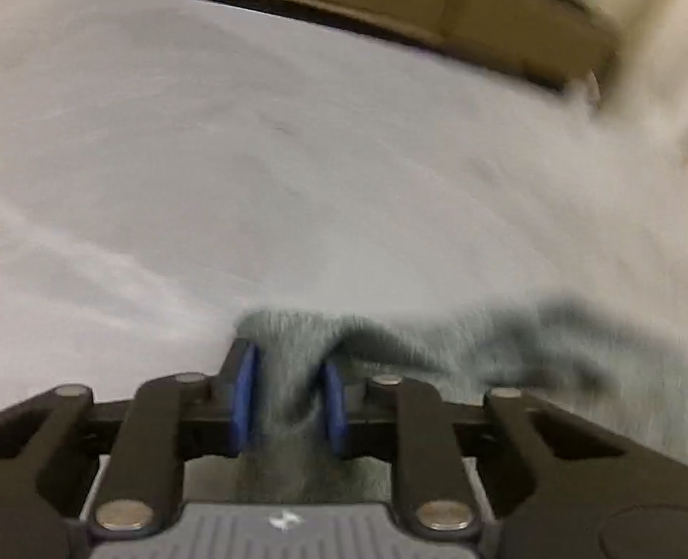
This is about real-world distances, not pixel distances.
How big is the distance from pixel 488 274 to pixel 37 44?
0.275 metres

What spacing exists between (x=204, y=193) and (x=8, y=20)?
186 millimetres

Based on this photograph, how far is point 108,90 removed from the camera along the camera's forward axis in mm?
244

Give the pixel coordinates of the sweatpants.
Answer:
(465, 341)

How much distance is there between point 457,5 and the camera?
1.263m

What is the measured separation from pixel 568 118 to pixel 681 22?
1547 mm

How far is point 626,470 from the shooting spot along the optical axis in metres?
0.070

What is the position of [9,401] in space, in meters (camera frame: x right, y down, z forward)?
(-0.098, 0.039, 0.137)

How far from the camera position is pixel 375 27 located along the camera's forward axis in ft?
4.241

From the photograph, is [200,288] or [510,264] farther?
[510,264]

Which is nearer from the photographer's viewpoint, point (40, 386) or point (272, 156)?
point (40, 386)

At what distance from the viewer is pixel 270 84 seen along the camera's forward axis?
0.980 feet

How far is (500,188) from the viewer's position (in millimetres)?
317

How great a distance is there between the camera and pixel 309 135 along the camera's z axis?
0.911 feet

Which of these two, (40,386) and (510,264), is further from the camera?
(510,264)

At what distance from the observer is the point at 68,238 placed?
0.181 metres

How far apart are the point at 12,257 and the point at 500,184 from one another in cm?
27.0

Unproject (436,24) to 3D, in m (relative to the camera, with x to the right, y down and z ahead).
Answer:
(0.258, -0.666, 1.303)
